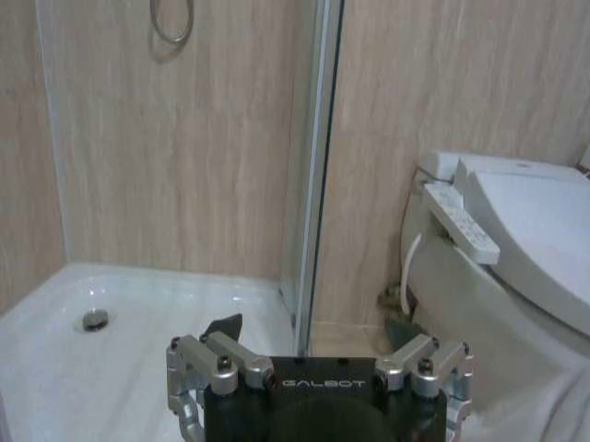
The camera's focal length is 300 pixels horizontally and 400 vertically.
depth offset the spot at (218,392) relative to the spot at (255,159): -0.911 m
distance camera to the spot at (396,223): 1.162 m
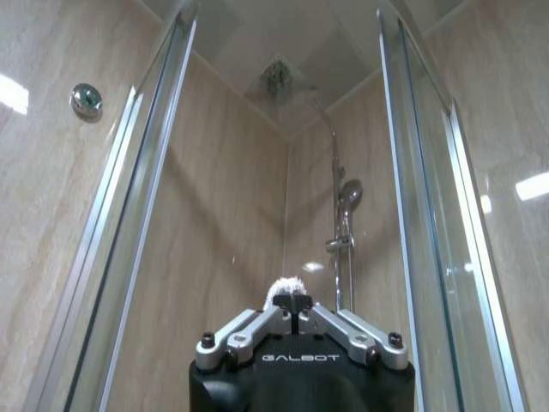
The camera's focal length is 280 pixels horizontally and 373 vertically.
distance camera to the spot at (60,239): 0.840 m
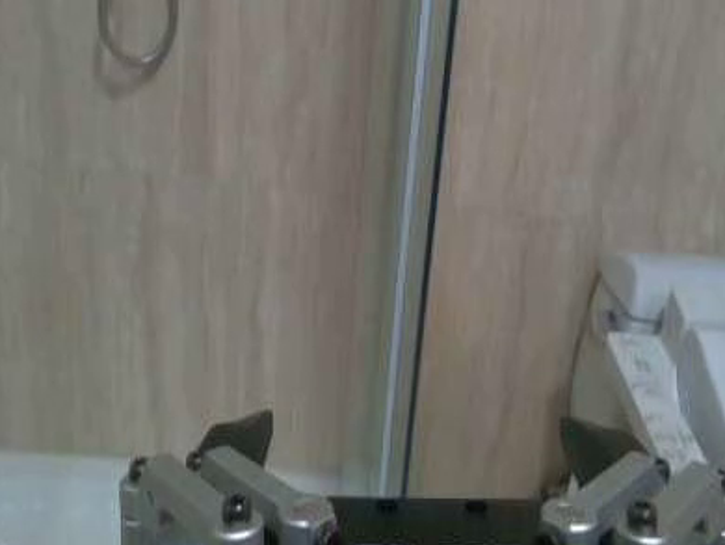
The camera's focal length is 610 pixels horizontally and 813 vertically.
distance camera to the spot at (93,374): 1.201 m
